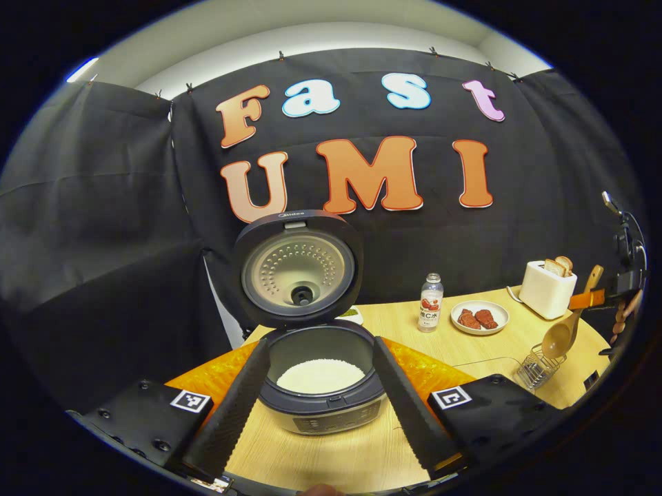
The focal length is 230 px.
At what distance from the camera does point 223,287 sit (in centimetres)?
103.0

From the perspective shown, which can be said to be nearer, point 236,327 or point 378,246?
point 378,246

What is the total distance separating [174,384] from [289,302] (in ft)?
1.179

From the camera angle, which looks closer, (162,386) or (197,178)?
(162,386)

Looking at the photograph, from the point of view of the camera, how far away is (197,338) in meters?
0.834

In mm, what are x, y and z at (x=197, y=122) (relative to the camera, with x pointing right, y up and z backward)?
(-647, 719, -779)

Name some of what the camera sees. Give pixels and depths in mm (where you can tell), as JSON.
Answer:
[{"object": "wire chopstick holder", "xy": [537, 370]}, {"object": "orange mat", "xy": [204, 375], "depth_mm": 81}, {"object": "rice cooker", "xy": [321, 406], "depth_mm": 217}, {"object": "wooden spoon", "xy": [557, 337]}]

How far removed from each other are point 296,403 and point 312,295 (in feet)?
0.778

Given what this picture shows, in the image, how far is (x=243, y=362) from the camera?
103 millimetres

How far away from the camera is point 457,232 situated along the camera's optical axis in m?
0.725

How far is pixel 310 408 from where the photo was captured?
0.215 m

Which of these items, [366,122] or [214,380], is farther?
[366,122]

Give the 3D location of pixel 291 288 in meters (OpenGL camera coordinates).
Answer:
(-0.075, -0.088, -0.411)

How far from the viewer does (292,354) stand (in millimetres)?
419

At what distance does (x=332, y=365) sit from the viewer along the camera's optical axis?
427mm

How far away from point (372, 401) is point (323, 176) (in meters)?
0.762

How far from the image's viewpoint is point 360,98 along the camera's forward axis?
0.640 meters

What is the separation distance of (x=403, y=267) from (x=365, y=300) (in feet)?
0.734
